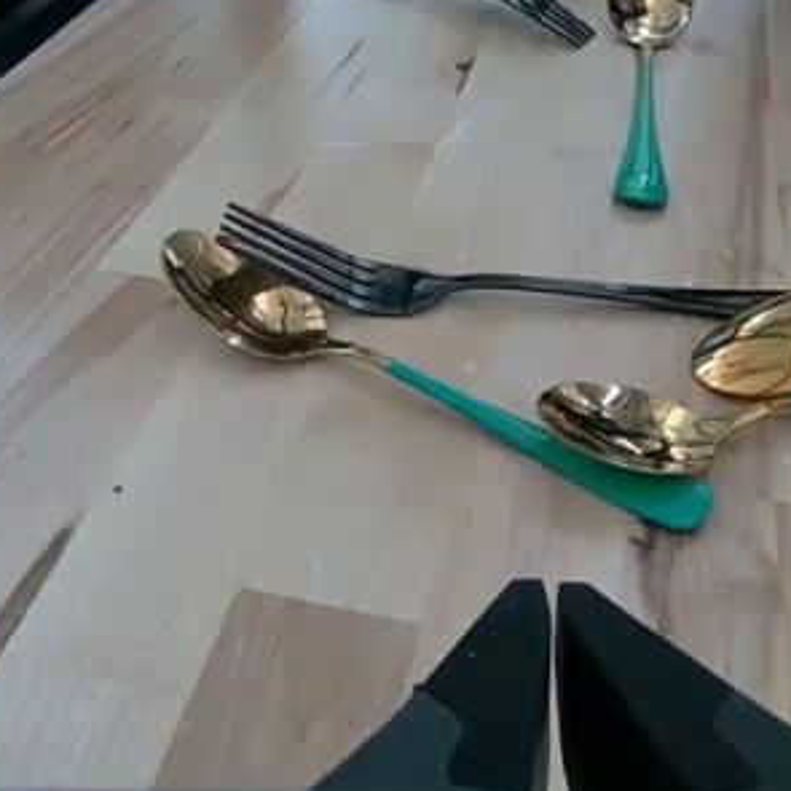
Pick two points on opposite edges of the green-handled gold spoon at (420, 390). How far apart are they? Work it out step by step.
Actual size ≈ 16.8 cm
Endpoints: (161, 261), (693, 528)
Apparent size = √((693 − 161)² + (528 − 261)²) = 595 px
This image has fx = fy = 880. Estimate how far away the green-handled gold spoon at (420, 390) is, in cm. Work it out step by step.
Depth = focal length × actual size / apparent size = 880 × 16.8 / 595 = 24.8 cm
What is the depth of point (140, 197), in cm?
30.7
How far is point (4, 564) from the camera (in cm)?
20.4
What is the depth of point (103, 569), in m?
0.20
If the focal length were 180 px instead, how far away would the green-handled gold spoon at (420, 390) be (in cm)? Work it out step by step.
Depth = focal length × actual size / apparent size = 180 × 16.8 / 595 = 5.1 cm
